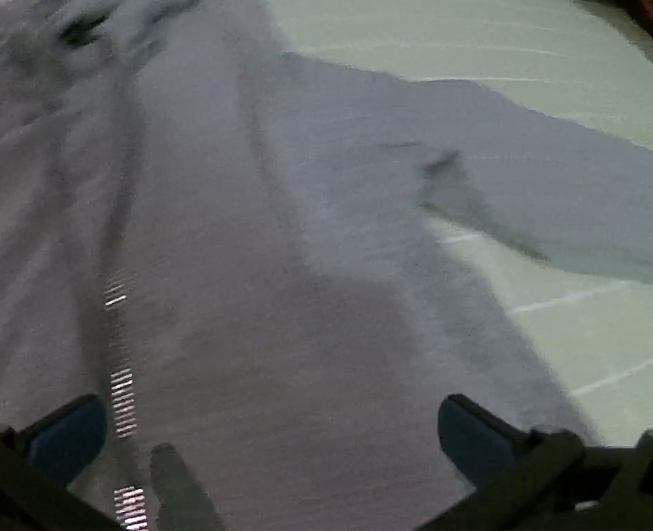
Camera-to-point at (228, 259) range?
21 cm.

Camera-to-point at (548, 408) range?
20 cm.

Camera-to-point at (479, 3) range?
45 cm.

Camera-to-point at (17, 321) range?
18 cm.

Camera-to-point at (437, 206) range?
27 cm.

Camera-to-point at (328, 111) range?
30 cm.

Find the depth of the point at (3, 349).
17 cm.

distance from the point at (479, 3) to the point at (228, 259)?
40 cm.

